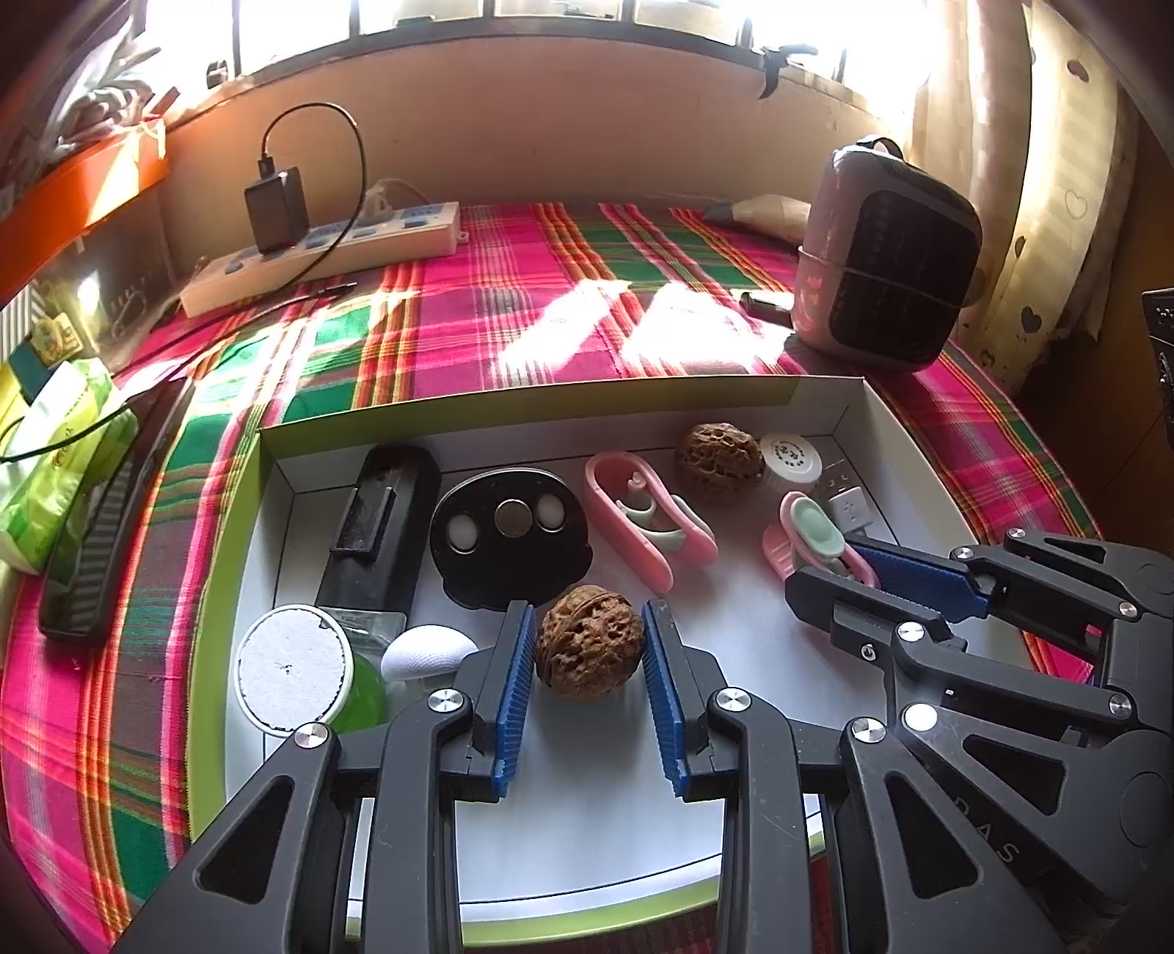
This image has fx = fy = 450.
Operator: Could you tell me the width of the walnut at (x=588, y=650)?
Robot: I'd say 2.6 centimeters.
Operator: Distance, the power strip at (x=425, y=230) to the bright checked cloth at (x=552, y=293)?
Robot: That's roughly 11.9 centimeters.
